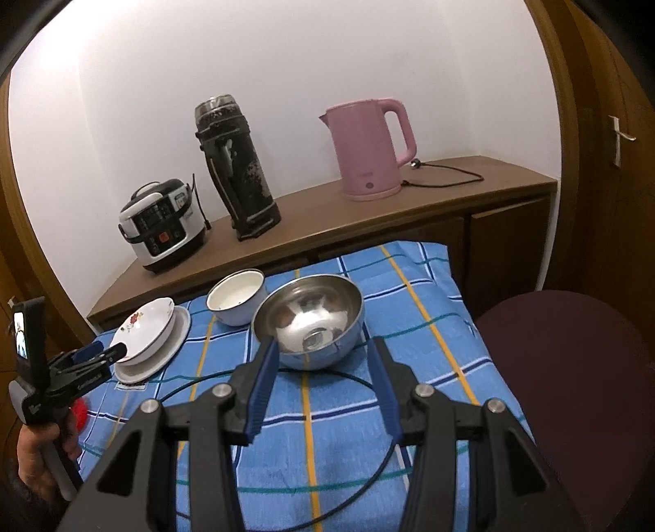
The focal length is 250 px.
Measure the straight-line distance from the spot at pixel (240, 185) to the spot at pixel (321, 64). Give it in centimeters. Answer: That's roughly 51.1 centimeters.
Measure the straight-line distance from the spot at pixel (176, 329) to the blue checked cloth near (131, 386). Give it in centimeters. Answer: That's roughly 14.1 centimeters.
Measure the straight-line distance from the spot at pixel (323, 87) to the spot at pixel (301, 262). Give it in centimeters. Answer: That's roughly 58.3 centimeters.
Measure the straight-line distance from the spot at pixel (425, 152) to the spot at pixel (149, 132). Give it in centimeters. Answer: That's roughly 97.6 centimeters.
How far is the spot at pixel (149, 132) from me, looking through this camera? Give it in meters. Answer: Looks like 0.607 meters.
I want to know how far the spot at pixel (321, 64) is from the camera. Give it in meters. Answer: Roughly 0.568 meters from the viewpoint.
